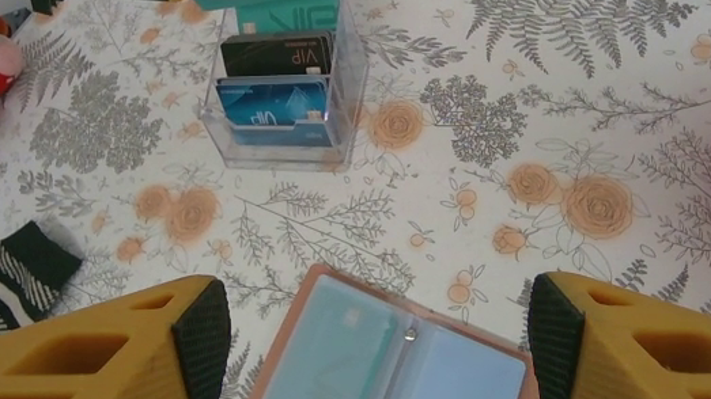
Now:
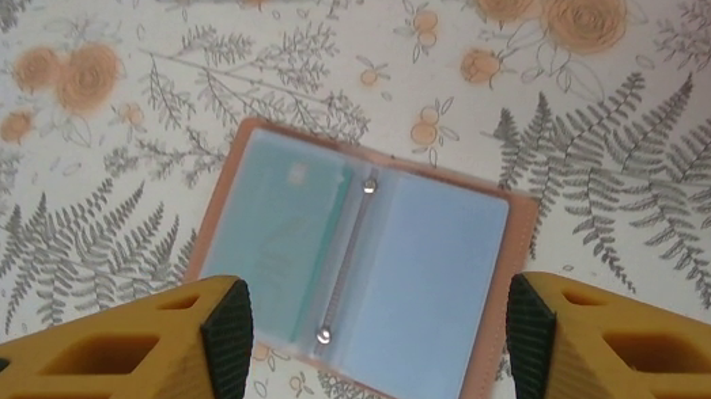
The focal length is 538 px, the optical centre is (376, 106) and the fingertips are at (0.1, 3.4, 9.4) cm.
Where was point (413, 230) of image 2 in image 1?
[444, 378]
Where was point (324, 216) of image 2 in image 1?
[370, 357]
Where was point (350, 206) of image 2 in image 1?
[392, 351]
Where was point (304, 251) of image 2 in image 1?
[351, 386]
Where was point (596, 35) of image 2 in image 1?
[606, 223]
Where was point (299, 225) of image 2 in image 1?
[349, 363]
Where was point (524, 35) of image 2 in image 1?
[546, 218]
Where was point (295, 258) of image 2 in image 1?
[343, 392]
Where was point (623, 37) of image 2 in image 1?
[629, 227]
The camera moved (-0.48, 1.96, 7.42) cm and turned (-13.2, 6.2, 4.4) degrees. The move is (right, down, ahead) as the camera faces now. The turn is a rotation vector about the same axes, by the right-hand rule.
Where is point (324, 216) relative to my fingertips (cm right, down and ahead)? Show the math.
Match in image 1: (370, 357)
Lens distortion: small
With the camera's turn undone = (370, 357) rotated by (13.2, -6.2, -4.4) degrees = (327, 221)
Disparity in y = 221 - 216 = 5 px, too small to triangulate
Estimated depth ≈ 26.2 cm
Right of the camera = (x - centre x) × depth / focal length = (324 - 376) × 26.2 / 538 = -2.5 cm
Down from the camera = (y - centre y) × depth / focal length = (216 - 106) × 26.2 / 538 = 5.4 cm
From the fingertips = (right, down, depth) - fingertips = (-2.5, 5.4, 26.2) - (0.1, 3.4, 9.4) = (-2.6, 2.0, 16.8) cm
Between the fingers? no
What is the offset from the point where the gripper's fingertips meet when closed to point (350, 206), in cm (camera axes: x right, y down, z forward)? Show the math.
Match in image 1: (392, 351)
Lens distortion: small
With the camera's turn undone = (392, 351) rotated by (13.2, -6.2, -4.4) degrees = (347, 214)
Disparity in y = 214 - 206 = 8 px, too small to triangulate
Estimated depth ≈ 26.2 cm
Right of the camera = (x - centre x) × depth / focal length = (350 - 376) × 26.2 / 538 = -1.3 cm
Down from the camera = (y - centre y) × depth / focal length = (206 - 106) × 26.2 / 538 = 4.9 cm
From the fingertips = (right, down, depth) - fingertips = (-1.3, 4.9, 26.2) - (0.1, 3.4, 9.4) = (-1.4, 1.5, 16.8) cm
Between the fingers? no
